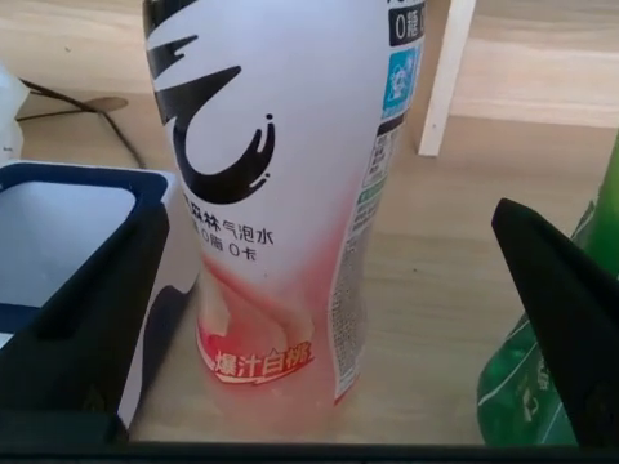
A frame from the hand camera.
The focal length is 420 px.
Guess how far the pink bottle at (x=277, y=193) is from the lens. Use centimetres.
9.5 centimetres
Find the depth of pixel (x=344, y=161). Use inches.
3.7 inches
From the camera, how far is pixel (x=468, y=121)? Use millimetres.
429 millimetres
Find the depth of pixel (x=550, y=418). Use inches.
5.0 inches
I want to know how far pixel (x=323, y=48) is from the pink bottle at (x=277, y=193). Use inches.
1.3 inches
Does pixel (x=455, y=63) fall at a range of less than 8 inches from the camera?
No
